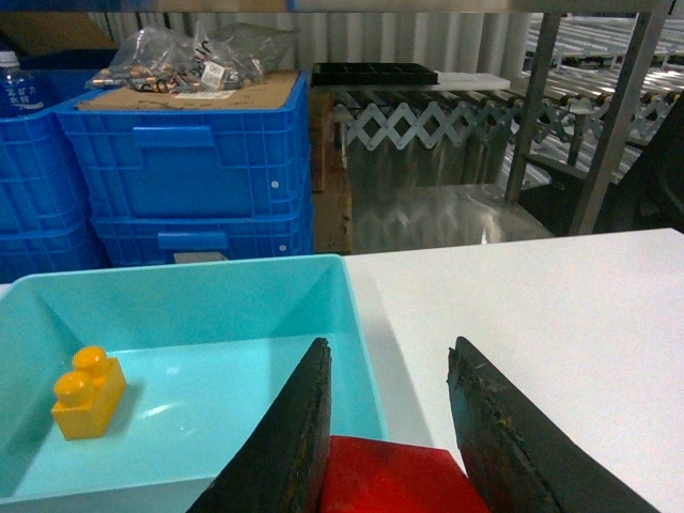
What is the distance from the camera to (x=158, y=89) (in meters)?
0.735

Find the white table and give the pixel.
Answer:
(556, 310)

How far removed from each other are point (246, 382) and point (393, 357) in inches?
6.12

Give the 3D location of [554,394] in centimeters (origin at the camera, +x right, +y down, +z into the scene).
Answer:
(20.7, 12.8, 42.9)

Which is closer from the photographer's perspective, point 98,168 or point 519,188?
point 98,168

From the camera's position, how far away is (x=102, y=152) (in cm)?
59.6

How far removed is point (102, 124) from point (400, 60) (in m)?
1.770

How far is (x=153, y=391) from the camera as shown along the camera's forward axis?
41.6 centimetres

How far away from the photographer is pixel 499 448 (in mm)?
79

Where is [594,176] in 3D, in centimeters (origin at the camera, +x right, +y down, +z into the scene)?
(60.5, -22.3, 104.5)

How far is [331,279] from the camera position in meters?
0.453

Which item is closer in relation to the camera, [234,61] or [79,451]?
[79,451]

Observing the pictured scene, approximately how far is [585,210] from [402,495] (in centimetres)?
119.2

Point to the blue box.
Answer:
(215, 300)

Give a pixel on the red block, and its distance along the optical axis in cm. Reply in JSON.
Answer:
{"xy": [390, 479], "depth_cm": 7.7}

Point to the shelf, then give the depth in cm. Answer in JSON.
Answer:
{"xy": [531, 107], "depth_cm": 130.7}

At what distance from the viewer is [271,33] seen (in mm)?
868

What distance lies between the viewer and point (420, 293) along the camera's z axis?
0.571 m

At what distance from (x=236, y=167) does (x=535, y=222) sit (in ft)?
3.454

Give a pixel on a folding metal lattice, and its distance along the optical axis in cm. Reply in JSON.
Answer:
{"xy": [428, 119], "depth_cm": 153.3}

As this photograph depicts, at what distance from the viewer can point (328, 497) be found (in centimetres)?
7.3

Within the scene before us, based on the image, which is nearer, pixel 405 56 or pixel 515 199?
pixel 515 199
